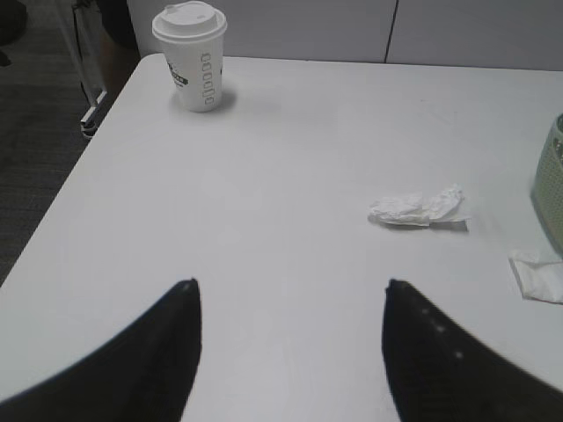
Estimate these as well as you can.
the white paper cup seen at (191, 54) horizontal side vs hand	left
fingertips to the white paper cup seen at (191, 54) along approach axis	0.432 m
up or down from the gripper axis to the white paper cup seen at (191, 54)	up
